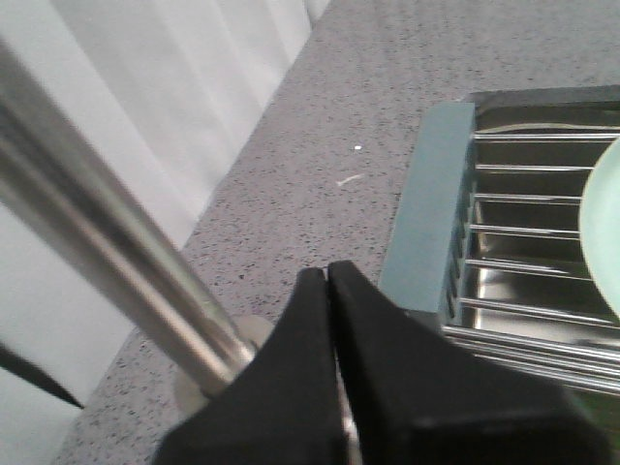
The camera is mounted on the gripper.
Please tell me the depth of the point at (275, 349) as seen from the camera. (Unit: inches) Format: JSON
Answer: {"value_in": 3.0}
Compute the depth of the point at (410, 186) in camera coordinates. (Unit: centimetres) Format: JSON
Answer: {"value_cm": 31.6}
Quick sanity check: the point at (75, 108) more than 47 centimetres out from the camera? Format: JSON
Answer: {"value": false}
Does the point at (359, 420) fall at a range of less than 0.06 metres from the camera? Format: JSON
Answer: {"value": false}
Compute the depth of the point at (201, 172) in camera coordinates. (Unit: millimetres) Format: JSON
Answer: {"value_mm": 348}
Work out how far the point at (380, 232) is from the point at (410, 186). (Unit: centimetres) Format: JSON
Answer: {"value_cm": 3.7}
